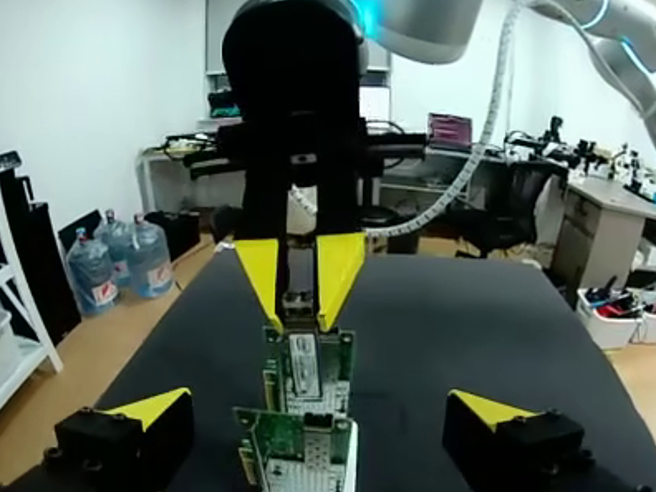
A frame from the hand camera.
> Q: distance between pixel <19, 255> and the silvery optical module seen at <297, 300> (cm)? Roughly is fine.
Roughly 173 cm.
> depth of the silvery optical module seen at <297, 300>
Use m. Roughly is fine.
Roughly 0.17 m from the viewpoint.
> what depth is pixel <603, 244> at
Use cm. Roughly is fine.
Its depth is about 147 cm.
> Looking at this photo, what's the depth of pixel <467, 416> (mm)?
The depth is 85 mm.
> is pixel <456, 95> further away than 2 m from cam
yes
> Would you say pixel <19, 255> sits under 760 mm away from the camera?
no
